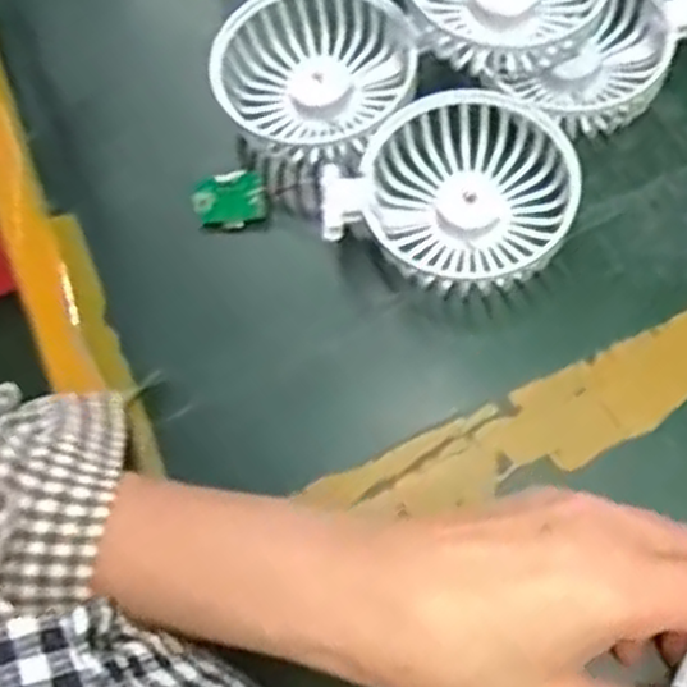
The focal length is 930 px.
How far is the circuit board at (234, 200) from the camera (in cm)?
41.3
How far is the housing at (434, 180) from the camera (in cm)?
40.2
